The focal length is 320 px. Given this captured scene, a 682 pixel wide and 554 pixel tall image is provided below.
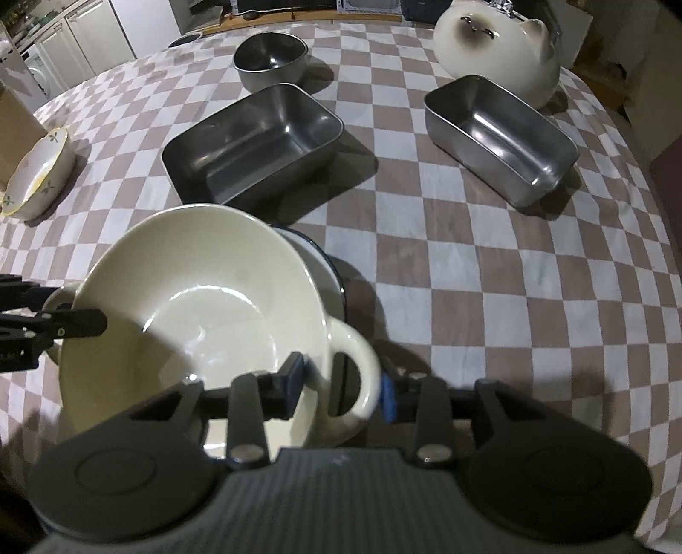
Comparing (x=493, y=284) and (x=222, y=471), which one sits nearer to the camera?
(x=222, y=471)

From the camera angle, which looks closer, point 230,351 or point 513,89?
point 230,351

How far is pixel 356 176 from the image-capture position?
25.7 cm

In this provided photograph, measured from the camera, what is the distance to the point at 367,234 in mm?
237

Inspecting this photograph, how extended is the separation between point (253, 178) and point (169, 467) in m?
0.255

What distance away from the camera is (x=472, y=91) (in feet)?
0.846

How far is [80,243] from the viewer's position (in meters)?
0.248

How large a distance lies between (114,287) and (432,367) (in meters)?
0.217

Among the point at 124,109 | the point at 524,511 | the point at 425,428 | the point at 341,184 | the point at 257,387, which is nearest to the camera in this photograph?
the point at 524,511

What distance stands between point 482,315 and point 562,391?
0.090m

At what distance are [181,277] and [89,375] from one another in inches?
3.65

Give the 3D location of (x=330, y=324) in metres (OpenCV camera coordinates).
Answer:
(-0.005, 0.016, 0.139)

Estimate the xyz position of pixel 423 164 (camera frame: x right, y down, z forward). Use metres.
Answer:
(0.073, -0.111, 0.261)

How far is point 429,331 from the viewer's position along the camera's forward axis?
0.209m

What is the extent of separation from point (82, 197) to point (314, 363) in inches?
13.89

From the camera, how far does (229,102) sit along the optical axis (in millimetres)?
306

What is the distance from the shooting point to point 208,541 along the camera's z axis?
0.032 meters

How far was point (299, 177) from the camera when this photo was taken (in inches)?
9.20

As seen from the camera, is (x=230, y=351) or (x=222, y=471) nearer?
(x=222, y=471)

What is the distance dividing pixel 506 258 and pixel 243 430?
0.752 ft

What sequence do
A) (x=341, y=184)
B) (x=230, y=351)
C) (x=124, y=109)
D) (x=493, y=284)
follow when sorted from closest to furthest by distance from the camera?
1. (x=230, y=351)
2. (x=493, y=284)
3. (x=341, y=184)
4. (x=124, y=109)

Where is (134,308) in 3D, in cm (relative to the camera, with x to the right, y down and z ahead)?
(-14.0, 1.3, 18.1)

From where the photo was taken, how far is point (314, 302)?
0.475ft
